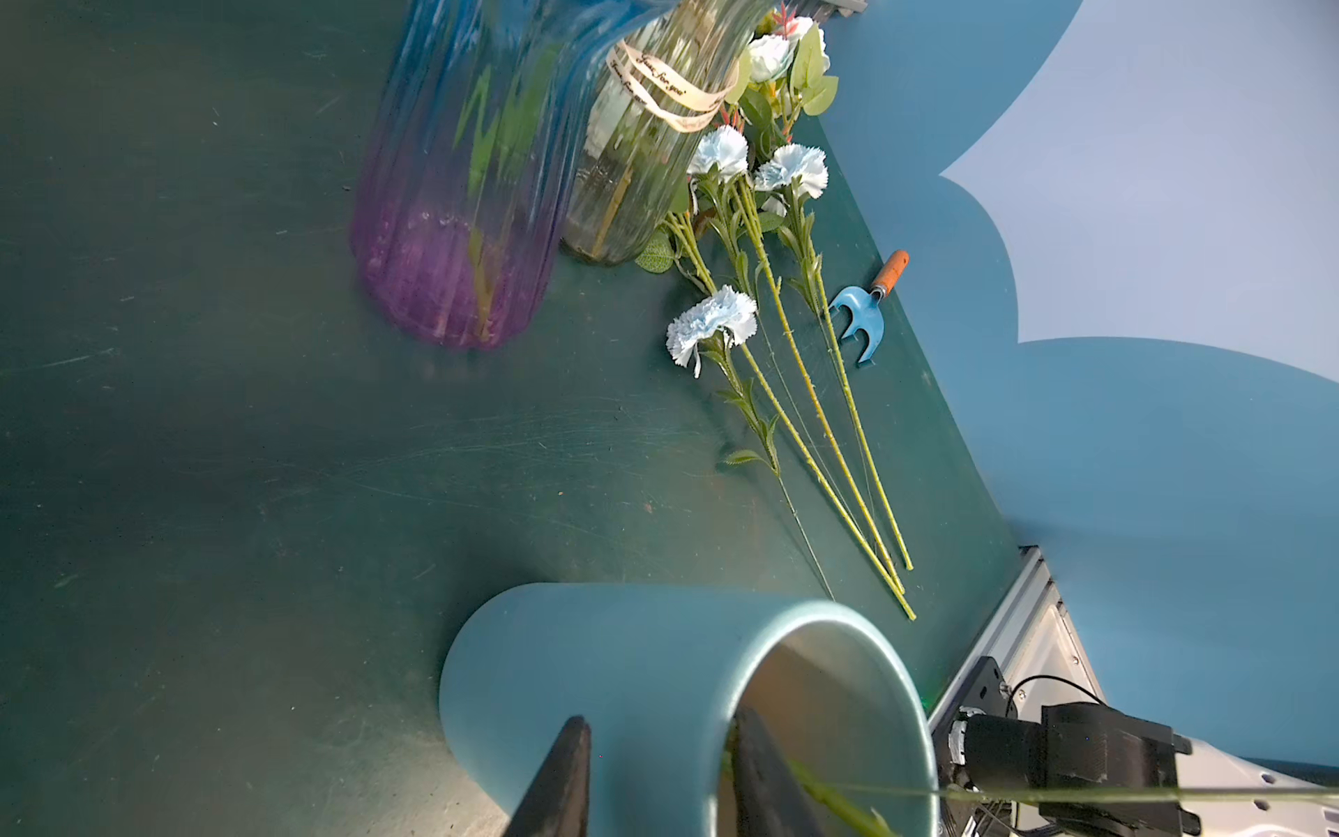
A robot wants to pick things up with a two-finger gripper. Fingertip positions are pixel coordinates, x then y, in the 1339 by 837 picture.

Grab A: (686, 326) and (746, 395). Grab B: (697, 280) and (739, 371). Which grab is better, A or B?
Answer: B

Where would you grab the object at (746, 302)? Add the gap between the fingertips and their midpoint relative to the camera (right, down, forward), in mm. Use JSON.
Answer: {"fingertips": [[683, 283], [744, 370]], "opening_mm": 80, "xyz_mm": [42, -90, 372]}

